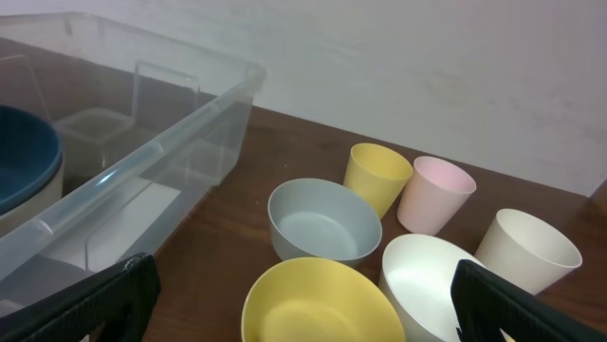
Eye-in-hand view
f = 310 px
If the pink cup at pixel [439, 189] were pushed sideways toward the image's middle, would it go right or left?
left
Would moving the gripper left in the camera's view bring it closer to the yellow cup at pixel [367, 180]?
no
